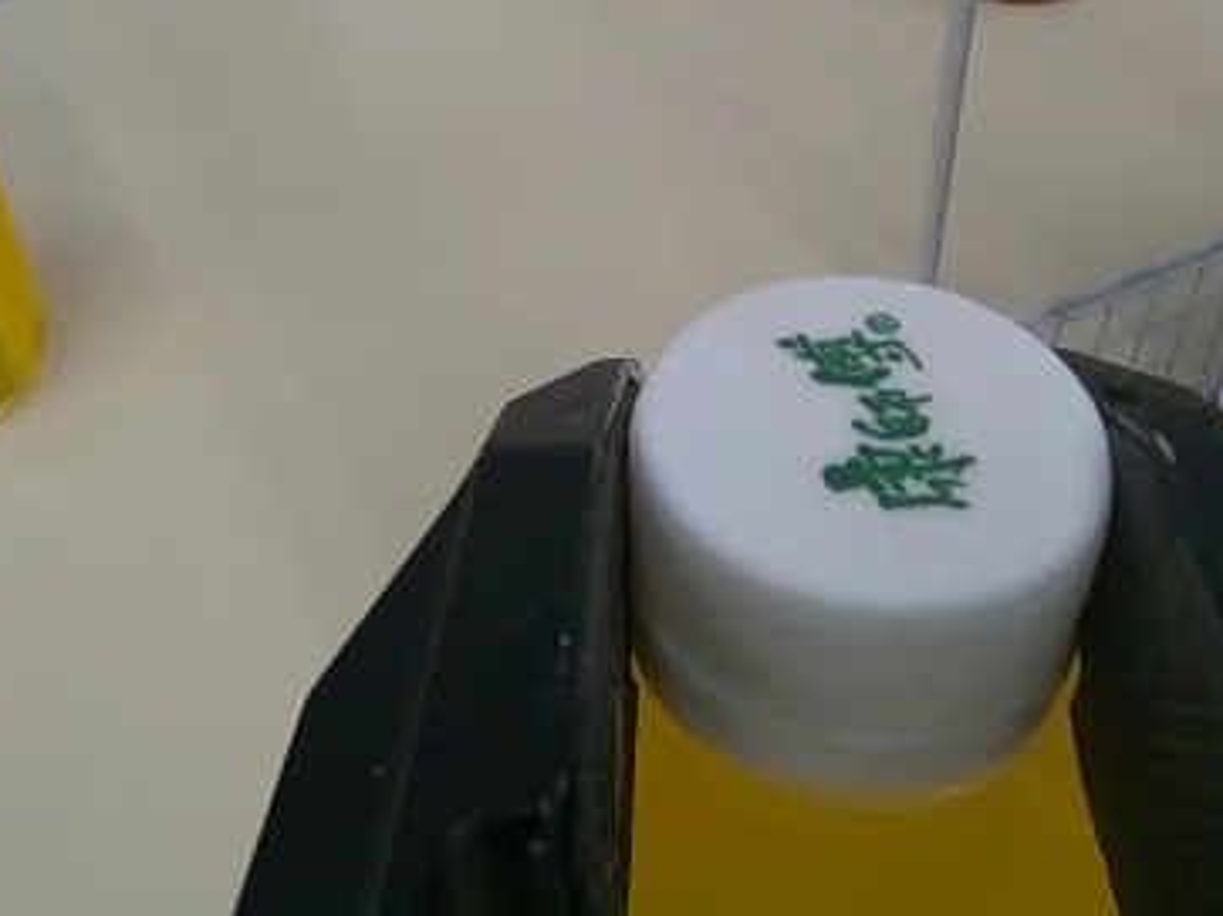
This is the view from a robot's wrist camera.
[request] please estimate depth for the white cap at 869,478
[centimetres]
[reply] 8.0
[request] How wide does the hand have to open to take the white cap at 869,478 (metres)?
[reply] 0.027
